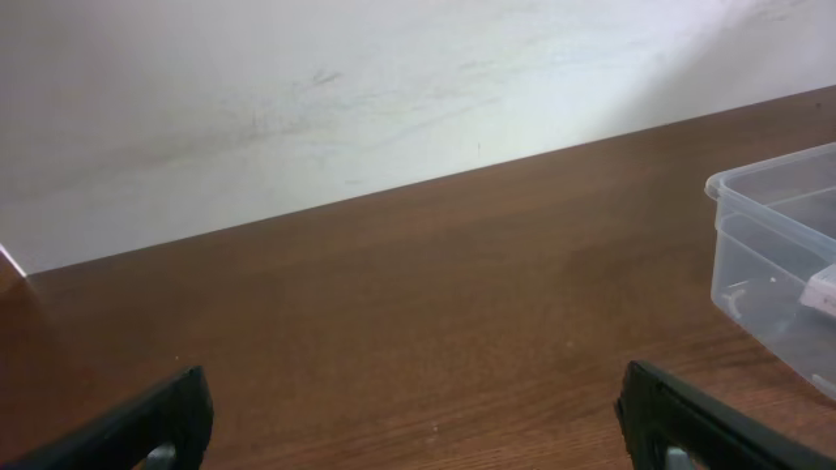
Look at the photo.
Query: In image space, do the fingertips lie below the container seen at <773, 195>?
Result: Yes.
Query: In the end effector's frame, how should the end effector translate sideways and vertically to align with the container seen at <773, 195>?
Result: It's 25 centimeters right and 3 centimeters down.
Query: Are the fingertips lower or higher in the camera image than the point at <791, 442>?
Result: In the camera image, the fingertips appear higher than the point at <791, 442>.
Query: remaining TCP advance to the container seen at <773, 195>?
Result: The container seen at <773, 195>: 20 centimeters.
